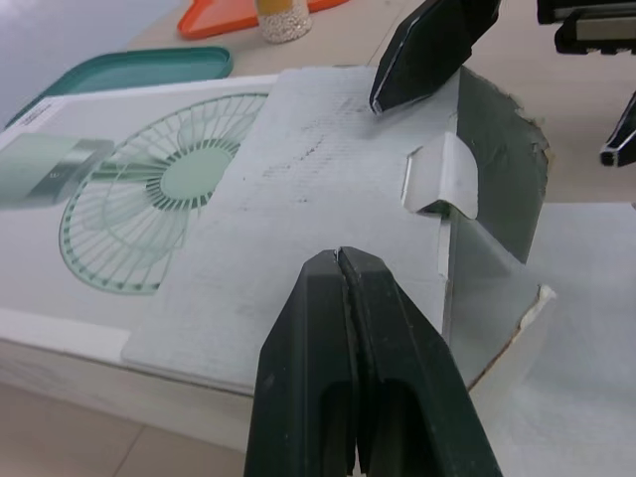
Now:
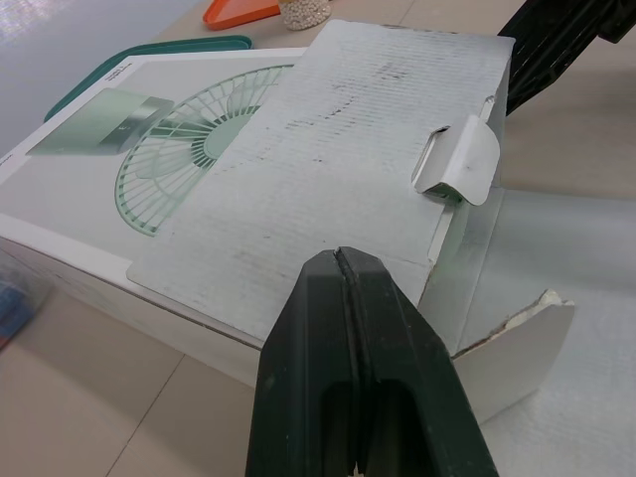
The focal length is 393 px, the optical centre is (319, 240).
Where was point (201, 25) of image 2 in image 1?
[175, 33]
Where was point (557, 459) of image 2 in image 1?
out of view
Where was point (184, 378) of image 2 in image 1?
[139, 445]
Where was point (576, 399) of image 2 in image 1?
out of view
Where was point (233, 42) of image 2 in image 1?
[210, 53]
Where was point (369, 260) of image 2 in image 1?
on the gripper
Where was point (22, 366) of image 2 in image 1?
out of view
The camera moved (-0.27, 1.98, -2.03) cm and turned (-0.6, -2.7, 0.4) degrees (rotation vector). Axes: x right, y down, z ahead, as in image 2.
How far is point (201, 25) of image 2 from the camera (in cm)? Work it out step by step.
In image 1: (175, 33)
Lens distortion: small
Corrected for the turn = (175, 33) rotated by (0.6, 2.7, -0.4) degrees = (194, 32)
Shift in x = 194 − 201 = -7 px, too small to triangulate
Depth by eye ≈ 49.9 cm
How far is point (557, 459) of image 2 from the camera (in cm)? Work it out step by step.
In image 1: out of view, so can't triangulate
Depth by eye ≈ 12.8 cm
